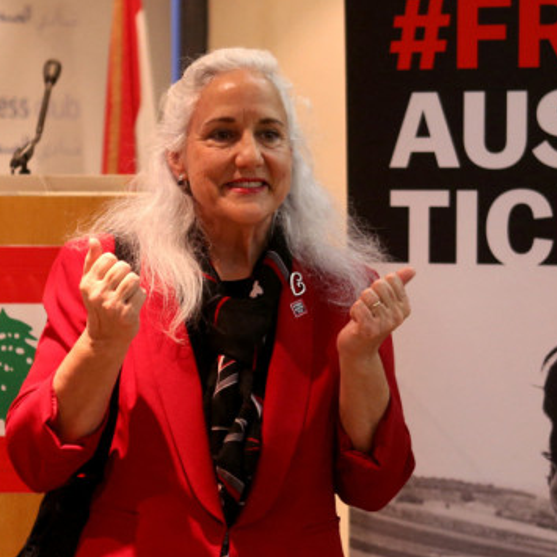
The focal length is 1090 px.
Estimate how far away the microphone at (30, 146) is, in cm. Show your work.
Edges: (56, 59), (17, 174)
Actual span across the view: about 27.9 cm
Span in the image = sqrt((56 - 17)^2 + (174 - 59)^2) = 121 px
Depth = focal length * actual span / span in the image = 1090 * 27.9 / 121 = 251.3 cm
